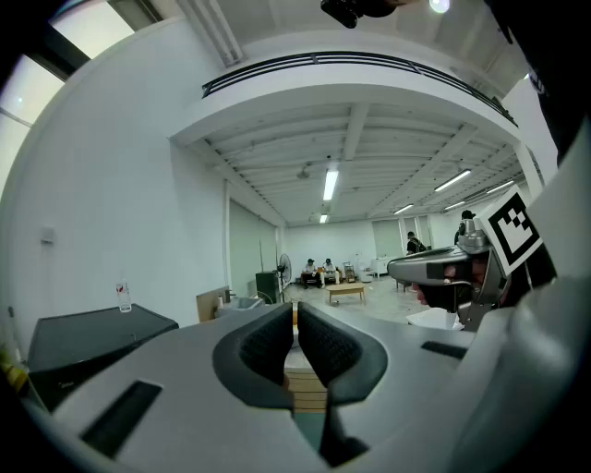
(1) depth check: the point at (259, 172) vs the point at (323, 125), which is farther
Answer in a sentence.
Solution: Ranking the point at (259, 172) and the point at (323, 125) by depth, the farther comes out as the point at (259, 172).
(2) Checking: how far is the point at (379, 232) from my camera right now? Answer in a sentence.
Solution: Along the camera's viewing axis, the point at (379, 232) is 15.3 ft out.
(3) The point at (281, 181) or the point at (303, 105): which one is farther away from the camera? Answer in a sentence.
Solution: Checking the point at (281, 181) against the point at (303, 105), the farther from the camera turns out to be the point at (281, 181).
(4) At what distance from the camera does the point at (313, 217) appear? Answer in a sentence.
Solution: From the lens, the point at (313, 217) is about 15.6 ft away.
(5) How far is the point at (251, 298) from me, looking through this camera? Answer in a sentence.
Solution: The distance from the camera to the point at (251, 298) is 6.6 ft.
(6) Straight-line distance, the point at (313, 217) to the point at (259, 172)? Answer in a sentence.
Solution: The point at (313, 217) and the point at (259, 172) sit about 8.7 ft from each other.
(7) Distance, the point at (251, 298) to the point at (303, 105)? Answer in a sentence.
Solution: The distance of the point at (251, 298) from the point at (303, 105) is about 8.4 ft.
